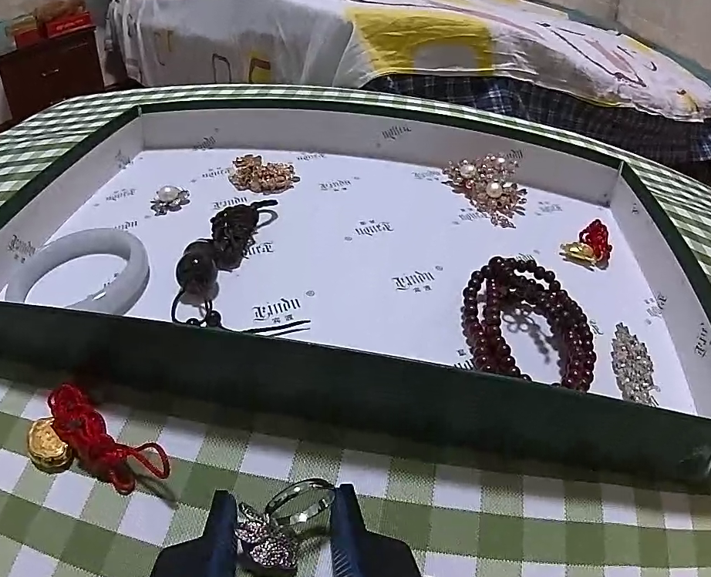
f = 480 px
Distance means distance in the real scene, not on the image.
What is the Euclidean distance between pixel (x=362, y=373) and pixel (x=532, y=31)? 84.6cm.
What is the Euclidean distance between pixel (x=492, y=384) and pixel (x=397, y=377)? 2.5cm.
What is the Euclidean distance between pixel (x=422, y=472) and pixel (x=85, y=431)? 10.4cm.
